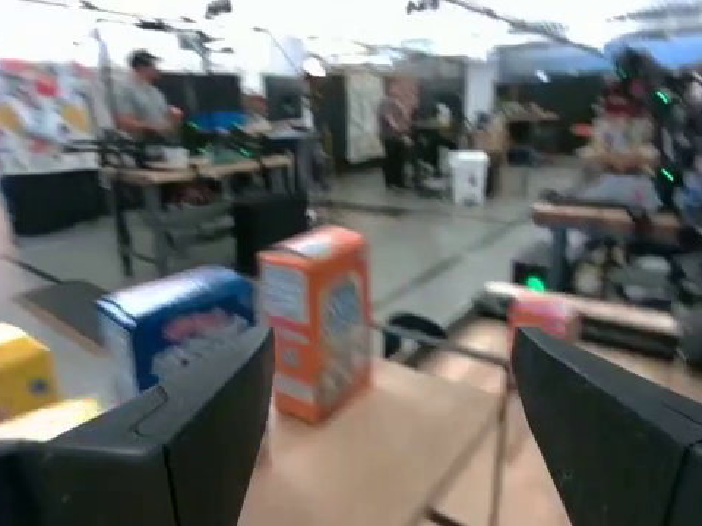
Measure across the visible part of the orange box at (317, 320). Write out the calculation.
Physical size ≈ 13.2 cm
Endpoints: (312, 232), (323, 418)
Apparent size = √((323 - 312)² + (418 - 232)²) = 186 px
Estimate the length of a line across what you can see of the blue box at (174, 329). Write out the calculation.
Physical size ≈ 7.8 cm
Endpoints: (106, 350), (253, 305)
Apparent size = √((253 - 106)² + (350 - 305)²) = 154 px
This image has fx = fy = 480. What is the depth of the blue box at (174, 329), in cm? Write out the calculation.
Distance from the camera = focal length · physical size / apparent size = 480 · 7.8 / 154 = 24.3 cm
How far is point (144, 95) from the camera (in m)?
3.526
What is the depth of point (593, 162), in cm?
219.9
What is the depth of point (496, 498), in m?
0.400
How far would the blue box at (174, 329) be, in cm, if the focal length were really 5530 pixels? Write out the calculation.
Distance from the camera = focal length · physical size / apparent size = 5530 · 7.8 / 154 = 280.1 cm
